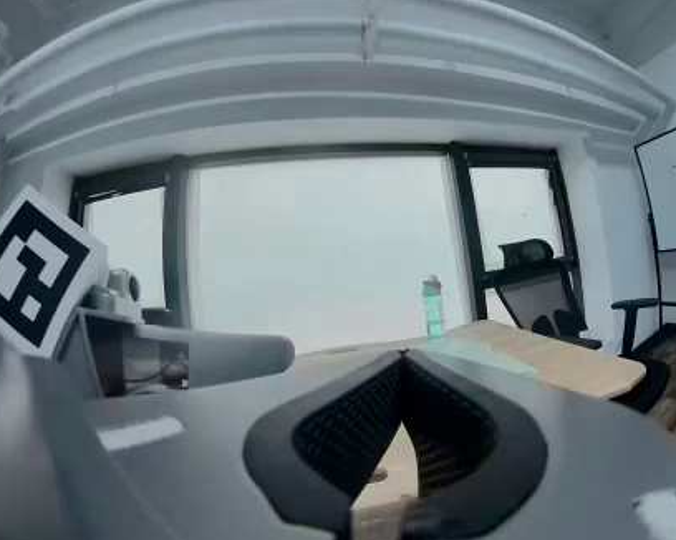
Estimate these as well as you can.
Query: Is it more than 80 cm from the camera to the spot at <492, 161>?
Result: Yes
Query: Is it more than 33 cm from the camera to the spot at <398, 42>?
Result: Yes
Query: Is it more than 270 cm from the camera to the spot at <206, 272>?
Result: No
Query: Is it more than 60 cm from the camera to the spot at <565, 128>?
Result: Yes
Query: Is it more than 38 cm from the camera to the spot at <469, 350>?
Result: Yes
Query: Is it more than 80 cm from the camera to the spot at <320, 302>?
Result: Yes
